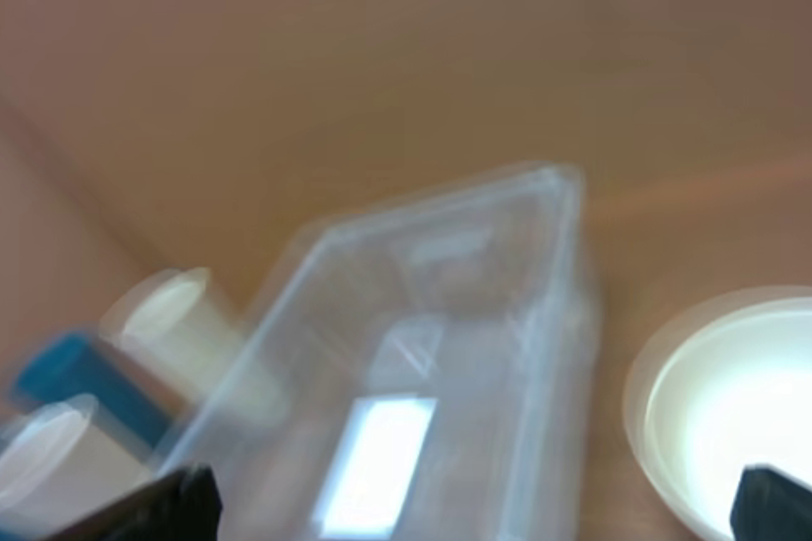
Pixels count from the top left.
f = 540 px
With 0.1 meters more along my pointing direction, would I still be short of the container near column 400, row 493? yes
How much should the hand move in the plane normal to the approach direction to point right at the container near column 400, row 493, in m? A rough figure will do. left by 0.06 meters / down by 0.26 meters
